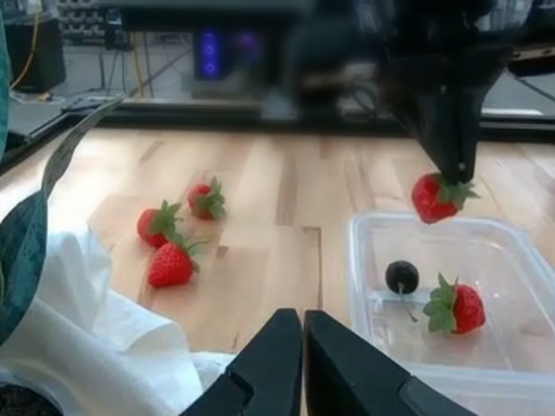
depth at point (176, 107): 78.9 centimeters
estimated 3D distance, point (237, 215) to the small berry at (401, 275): 18.7 centimeters
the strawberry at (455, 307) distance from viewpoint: 35.2 centimeters
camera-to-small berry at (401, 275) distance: 39.3 centimeters
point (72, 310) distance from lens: 20.7 centimeters
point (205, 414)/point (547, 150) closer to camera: point (205, 414)
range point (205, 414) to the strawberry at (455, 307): 32.2 centimeters
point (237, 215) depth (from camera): 51.6 centimeters
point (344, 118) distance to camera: 75.7 centimeters
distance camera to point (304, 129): 75.4 centimeters
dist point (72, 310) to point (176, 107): 61.8 centimeters
